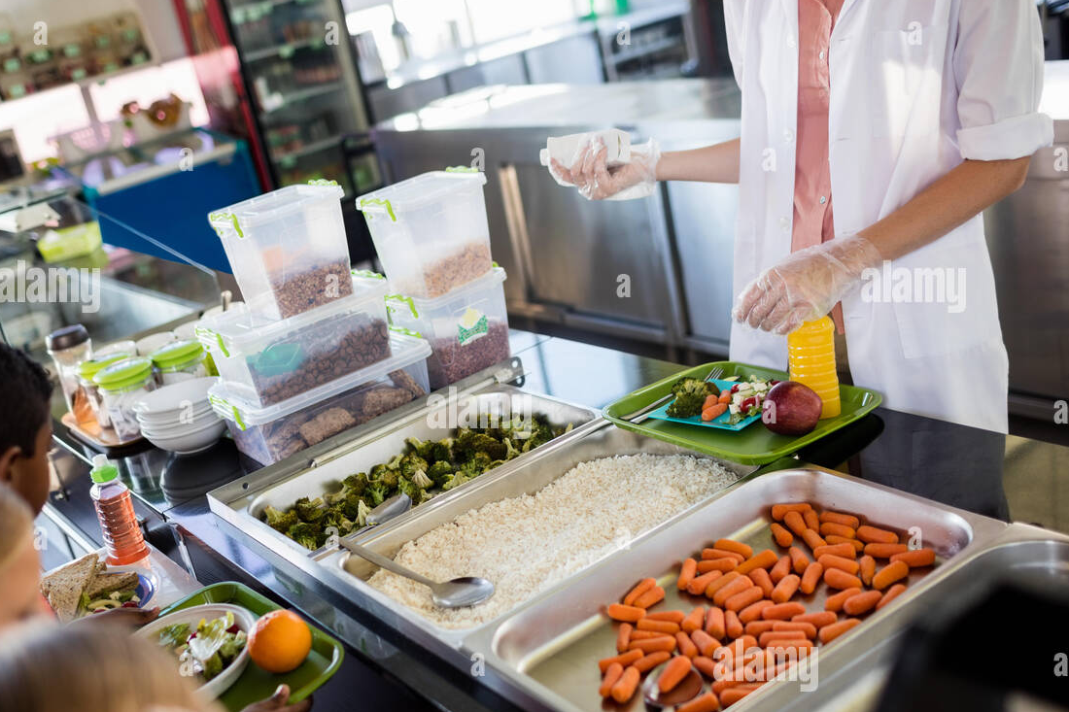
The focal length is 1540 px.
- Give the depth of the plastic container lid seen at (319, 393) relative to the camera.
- ~200.2 cm.
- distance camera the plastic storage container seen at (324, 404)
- ~203.2 cm.
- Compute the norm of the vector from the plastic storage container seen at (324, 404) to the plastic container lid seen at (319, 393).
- ~3.3 cm.
